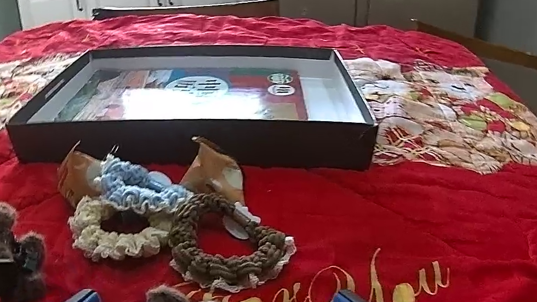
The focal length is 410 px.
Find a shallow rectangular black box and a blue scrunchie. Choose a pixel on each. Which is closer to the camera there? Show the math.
Shallow rectangular black box: pixel (261, 142), depth ~ 31.8 cm
Blue scrunchie: pixel (130, 187), depth ~ 25.1 cm
Comparison: 25.1 < 31.8
Answer: blue scrunchie
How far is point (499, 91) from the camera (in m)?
0.45
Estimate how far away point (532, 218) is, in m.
0.26
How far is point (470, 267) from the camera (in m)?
0.22
